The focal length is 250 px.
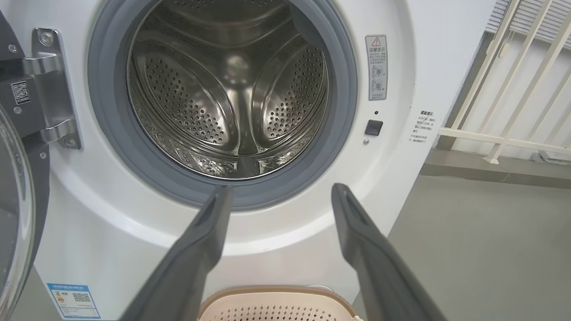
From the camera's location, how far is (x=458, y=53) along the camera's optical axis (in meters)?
0.29

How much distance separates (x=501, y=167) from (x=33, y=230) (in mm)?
1821

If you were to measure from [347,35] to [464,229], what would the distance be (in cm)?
112.3

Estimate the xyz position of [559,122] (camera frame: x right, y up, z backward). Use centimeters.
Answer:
(148.1, 20.9, -131.0)

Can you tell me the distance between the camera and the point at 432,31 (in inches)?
11.12

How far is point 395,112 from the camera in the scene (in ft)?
1.12

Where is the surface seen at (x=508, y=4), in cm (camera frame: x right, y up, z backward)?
(98.1, 68.7, -108.0)

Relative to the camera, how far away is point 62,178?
1.016ft

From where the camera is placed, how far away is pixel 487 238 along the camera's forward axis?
1045 mm

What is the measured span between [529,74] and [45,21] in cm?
176.3

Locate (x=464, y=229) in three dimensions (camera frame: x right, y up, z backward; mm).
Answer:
(768, -298, -1061)

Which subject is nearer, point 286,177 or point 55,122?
point 55,122

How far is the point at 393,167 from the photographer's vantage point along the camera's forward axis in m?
0.37

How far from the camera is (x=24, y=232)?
179 millimetres

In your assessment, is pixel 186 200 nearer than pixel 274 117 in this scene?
Yes

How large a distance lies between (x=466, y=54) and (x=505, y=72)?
4.265 feet

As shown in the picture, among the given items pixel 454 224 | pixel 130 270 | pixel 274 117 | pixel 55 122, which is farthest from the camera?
pixel 454 224

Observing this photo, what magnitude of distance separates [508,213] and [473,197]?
177mm

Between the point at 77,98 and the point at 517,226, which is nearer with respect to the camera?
the point at 77,98

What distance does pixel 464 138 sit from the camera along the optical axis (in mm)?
1353

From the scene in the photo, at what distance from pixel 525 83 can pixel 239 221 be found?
159.3 centimetres

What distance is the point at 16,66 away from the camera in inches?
8.89

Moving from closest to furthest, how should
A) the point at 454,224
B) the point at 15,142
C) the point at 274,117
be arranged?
the point at 15,142 < the point at 274,117 < the point at 454,224
